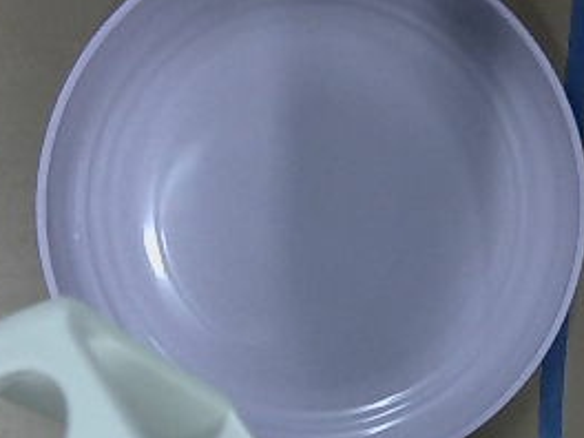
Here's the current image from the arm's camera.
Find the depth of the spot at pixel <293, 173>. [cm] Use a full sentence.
The distance between the lens and the spot at pixel <293, 173> is 39.0 cm.

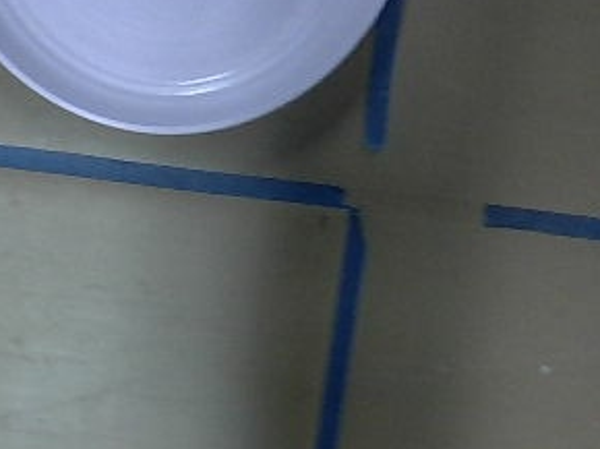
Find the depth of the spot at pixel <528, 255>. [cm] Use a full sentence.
The distance between the lens and the spot at pixel <528, 255> is 45.6 cm.

